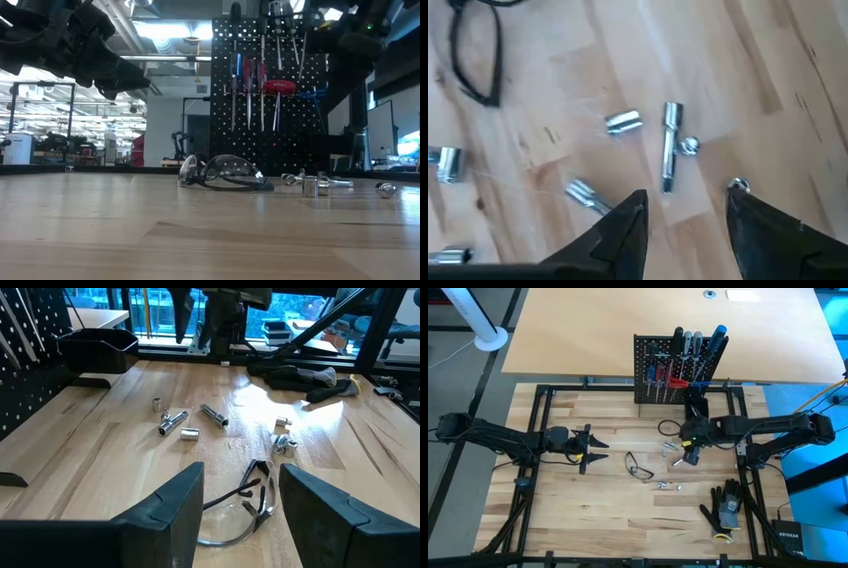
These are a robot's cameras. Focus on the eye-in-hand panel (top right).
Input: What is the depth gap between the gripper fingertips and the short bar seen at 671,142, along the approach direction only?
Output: About 115 millimetres, forward only.
